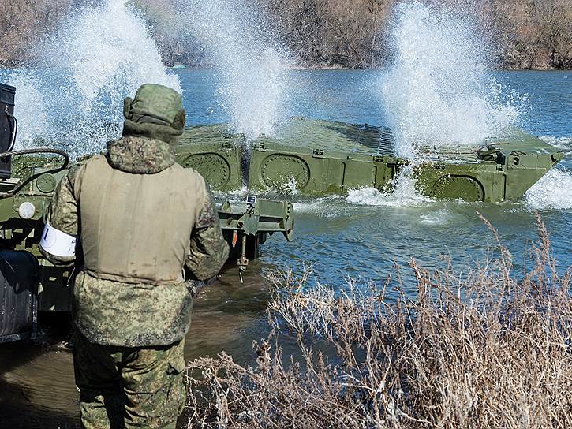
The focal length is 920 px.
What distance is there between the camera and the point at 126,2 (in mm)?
20220

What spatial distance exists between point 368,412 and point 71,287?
4.90 feet

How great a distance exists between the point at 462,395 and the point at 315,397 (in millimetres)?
778

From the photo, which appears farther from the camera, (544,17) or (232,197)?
(544,17)

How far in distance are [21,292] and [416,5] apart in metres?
19.3

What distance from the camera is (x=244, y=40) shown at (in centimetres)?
2754

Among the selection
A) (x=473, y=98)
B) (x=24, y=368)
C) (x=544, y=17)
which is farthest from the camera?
(x=544, y=17)

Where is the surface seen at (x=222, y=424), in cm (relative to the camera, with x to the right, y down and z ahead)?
(-31, 103, 450)

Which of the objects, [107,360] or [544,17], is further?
[544,17]

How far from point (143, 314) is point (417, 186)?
33.8ft

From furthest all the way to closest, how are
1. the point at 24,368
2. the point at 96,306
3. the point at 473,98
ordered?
1. the point at 473,98
2. the point at 24,368
3. the point at 96,306

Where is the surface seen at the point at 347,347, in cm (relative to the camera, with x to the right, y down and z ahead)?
(31, 68, 472)

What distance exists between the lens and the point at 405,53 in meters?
21.1

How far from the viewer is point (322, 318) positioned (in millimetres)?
6970

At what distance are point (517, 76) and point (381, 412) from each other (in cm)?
5179

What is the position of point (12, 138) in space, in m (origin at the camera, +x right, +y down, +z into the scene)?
(-1.63, -0.45, 5.41)

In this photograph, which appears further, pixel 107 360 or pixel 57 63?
pixel 57 63

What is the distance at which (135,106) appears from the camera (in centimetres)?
383

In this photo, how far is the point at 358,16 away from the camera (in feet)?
201

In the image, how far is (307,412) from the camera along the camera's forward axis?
440cm

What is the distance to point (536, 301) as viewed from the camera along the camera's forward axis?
207 inches

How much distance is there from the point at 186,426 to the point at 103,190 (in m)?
1.88

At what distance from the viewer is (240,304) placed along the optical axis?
864 cm
